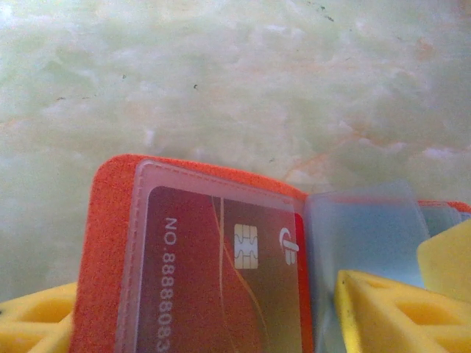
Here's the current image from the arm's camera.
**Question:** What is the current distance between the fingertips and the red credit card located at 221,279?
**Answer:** approximately 2.9 cm

